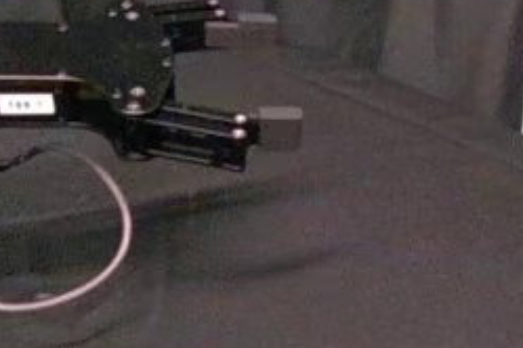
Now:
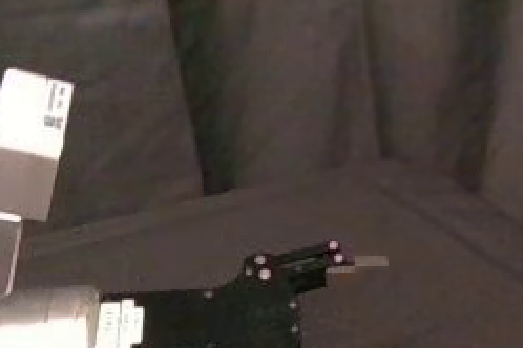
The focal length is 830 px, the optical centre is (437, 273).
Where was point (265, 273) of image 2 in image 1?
[133, 15]
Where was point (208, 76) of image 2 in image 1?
out of view
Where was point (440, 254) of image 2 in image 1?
[335, 112]
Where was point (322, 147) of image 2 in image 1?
hidden
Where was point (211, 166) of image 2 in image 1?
hidden
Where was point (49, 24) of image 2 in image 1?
out of view
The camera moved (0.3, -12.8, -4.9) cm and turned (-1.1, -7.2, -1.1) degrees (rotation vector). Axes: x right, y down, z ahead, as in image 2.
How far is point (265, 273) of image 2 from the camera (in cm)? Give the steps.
In image 1: (133, 15)
Lens distortion: small
Corrected for the turn = (133, 15) rotated by (1.1, 7.2, 1.1) degrees = (250, 3)
Disparity in y = 3 - 273 = -270 px
Pixels from centre = 3 - 273 = -270 px
Depth = (focal length × move down - pixels from centre × move ahead) / disparity = (830 × (-12.8) - (-270) × (-4.9)) / (-270) = (-10624 - 1323) / (-270) = -11947 / (-270) = 44.2 cm
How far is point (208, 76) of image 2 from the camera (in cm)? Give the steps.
In image 1: out of view, so can't triangulate
Estimated depth ≈ 79.5 cm
